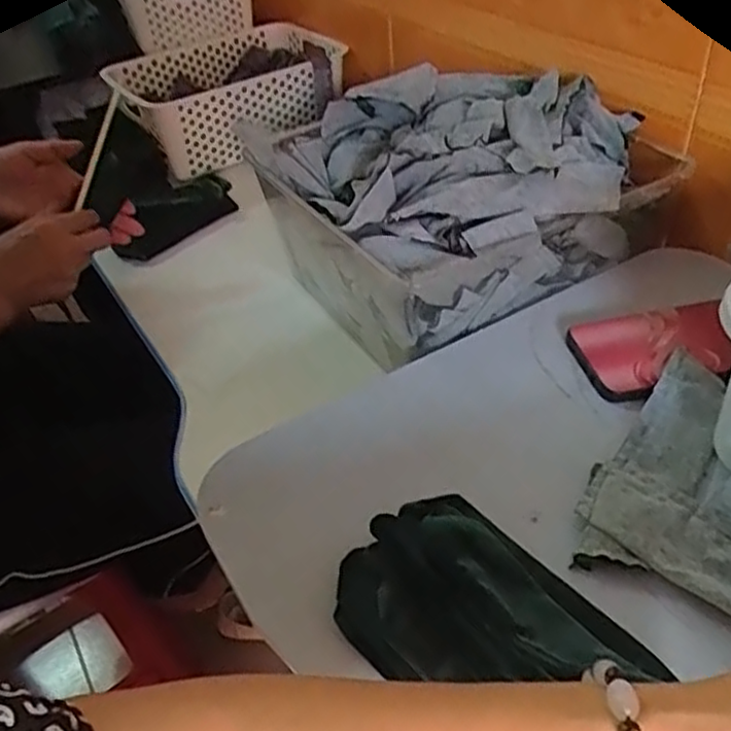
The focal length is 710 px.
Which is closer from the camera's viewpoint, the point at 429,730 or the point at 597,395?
the point at 429,730

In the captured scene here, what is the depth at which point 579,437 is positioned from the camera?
495 mm

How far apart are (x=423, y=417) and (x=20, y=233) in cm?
40.5

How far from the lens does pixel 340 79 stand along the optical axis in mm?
960

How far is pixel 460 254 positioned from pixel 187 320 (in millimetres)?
345

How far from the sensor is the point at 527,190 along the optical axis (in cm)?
54.4

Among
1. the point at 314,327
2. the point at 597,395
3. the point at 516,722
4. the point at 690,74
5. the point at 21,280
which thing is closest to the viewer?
the point at 516,722

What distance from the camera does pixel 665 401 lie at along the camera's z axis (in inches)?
19.40

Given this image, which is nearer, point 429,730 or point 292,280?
point 429,730

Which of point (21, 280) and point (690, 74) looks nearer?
point (690, 74)

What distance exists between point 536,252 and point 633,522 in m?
0.227

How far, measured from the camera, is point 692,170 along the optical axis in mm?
593

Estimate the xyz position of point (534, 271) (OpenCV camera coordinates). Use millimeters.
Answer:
(135, -75, 566)

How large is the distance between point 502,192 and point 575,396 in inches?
6.51

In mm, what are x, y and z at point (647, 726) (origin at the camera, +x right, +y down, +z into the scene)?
(99, 127, 248)

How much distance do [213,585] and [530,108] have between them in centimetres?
78.2

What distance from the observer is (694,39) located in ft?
1.800

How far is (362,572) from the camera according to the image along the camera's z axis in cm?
39.6

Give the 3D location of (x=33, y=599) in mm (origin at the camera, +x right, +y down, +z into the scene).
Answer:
(-336, 237, 716)

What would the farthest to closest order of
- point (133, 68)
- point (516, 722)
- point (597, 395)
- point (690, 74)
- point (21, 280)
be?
1. point (133, 68)
2. point (21, 280)
3. point (690, 74)
4. point (597, 395)
5. point (516, 722)

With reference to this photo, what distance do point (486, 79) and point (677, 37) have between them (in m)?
0.201

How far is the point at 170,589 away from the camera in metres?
0.996

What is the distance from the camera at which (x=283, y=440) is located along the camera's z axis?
0.498 meters
